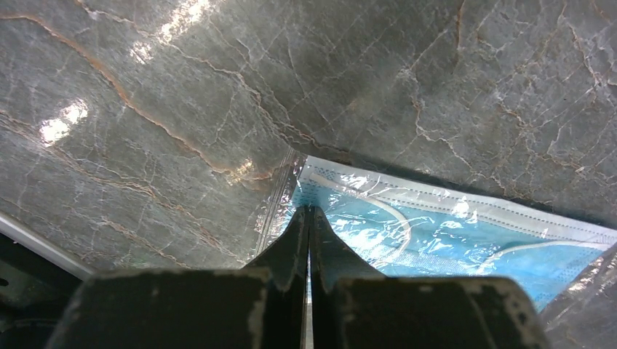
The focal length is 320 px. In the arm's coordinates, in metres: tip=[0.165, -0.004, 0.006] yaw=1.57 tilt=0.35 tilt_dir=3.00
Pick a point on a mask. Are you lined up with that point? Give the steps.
Mask: pixel (451, 233)
Going straight down, the gripper lands at: (309, 212)
Gap right in the image ≈ 0.074 m
Gap up in the image ≈ -0.016 m
Image right, in the arm's axes = (cos(yaw), sin(yaw)) = (cos(1.57), sin(1.57)) = (0.001, 1.000)
Image up, in the arm's axes = (-sin(yaw), cos(yaw)) = (-1.000, 0.001)
Move = gap right · image right + gap up · image up = 0.074 · (0.001, 1.000) + (-0.016) · (-1.000, 0.001) = (0.016, 0.074) m
Target = tip + move = (0.165, -0.004) + (0.016, 0.074) = (0.181, 0.070) m
Distance to move = √(0.016² + 0.074²) = 0.076 m
Lined up (within 0.02 m)? 0.076 ≥ 0.02, so no
